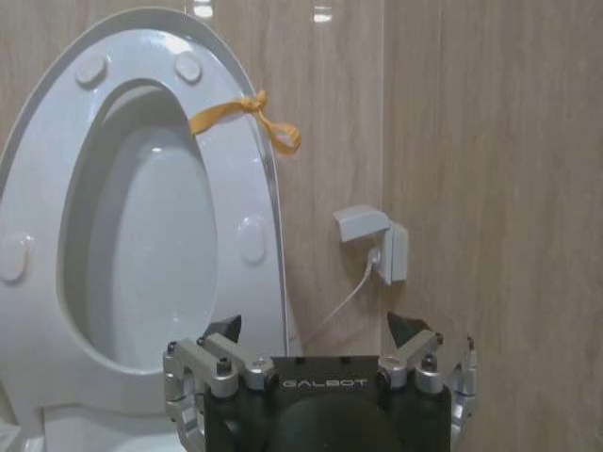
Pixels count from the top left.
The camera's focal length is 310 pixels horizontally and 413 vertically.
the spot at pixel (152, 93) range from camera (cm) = 44
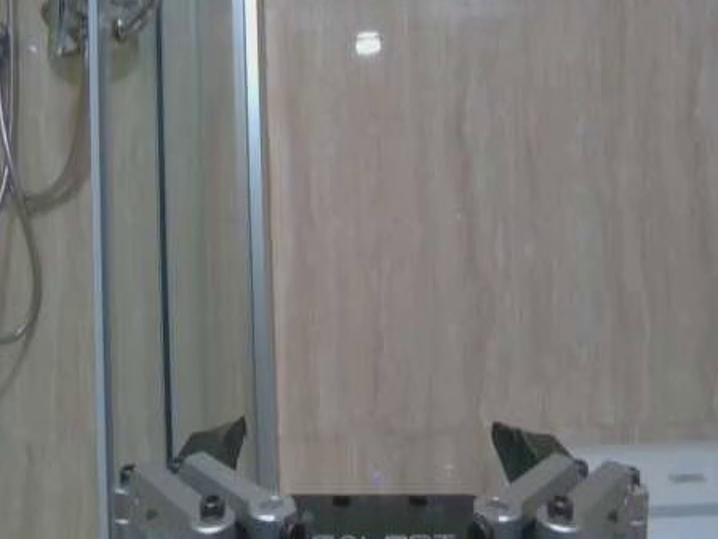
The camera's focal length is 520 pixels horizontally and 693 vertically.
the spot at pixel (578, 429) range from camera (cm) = 89
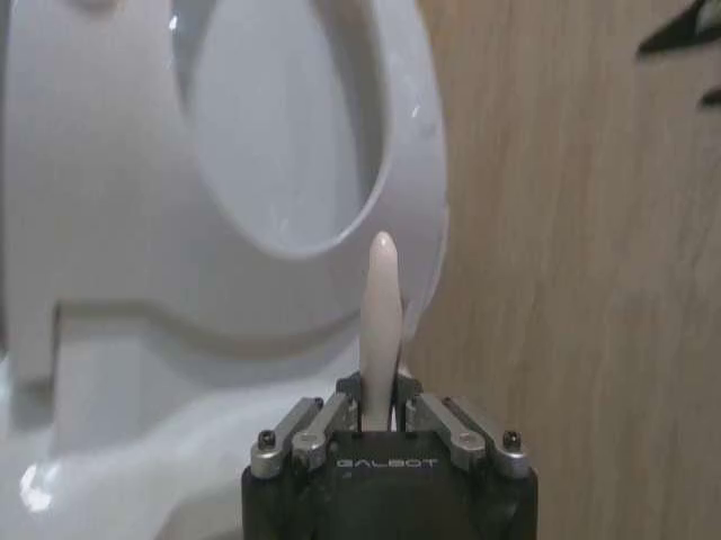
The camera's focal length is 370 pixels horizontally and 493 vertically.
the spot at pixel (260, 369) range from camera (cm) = 35
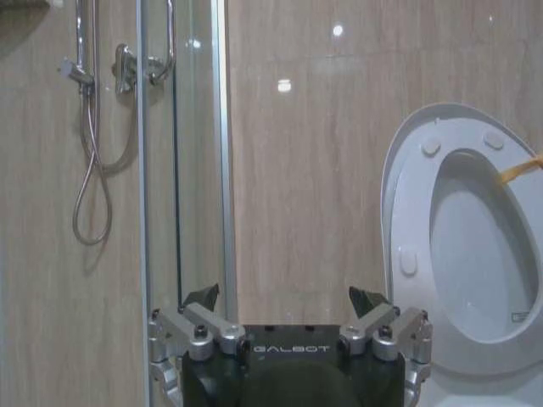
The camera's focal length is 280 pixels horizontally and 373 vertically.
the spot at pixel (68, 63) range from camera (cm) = 83
